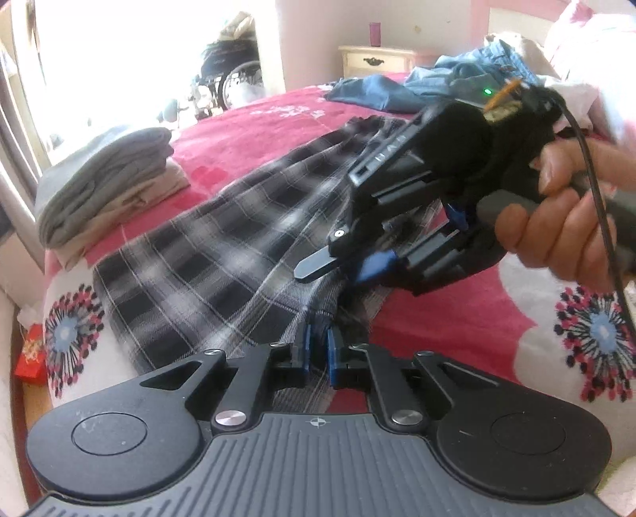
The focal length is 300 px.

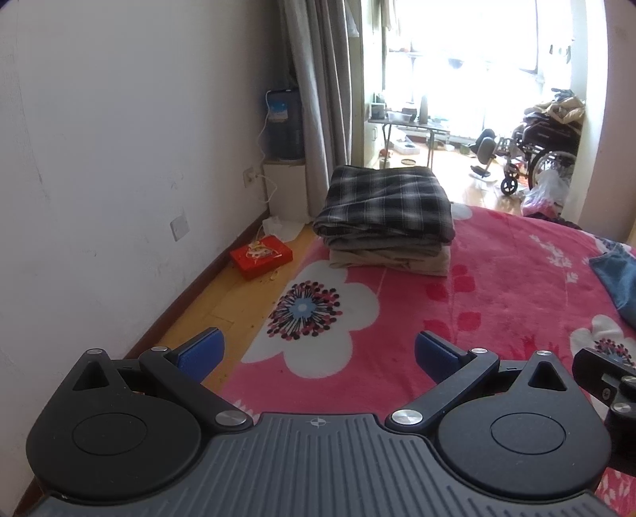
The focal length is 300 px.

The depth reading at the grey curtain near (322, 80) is one thousand two hundred eighty-five millimetres.
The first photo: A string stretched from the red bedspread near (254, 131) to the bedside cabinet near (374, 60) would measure one thousand three hundred fifty millimetres.
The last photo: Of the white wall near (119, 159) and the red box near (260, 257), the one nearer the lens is the white wall.
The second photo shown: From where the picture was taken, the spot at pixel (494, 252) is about five hundred sixty-one millimetres away.
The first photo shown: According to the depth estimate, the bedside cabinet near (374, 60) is one thousand four hundred ten millimetres from the camera.
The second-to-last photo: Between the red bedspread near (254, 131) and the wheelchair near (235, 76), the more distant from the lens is the wheelchair.
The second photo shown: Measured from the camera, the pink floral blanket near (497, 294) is four hundred sixty-seven millimetres away.
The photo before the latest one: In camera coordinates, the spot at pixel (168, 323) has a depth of two hundred eight millimetres.
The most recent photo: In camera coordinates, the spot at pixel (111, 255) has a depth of eight hundred four millimetres.
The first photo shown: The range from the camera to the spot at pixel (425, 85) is five hundred seventy-three millimetres.
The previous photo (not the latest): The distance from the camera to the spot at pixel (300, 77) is one thousand six hundred eighty millimetres.
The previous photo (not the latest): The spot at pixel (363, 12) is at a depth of one thousand five hundred seven millimetres.
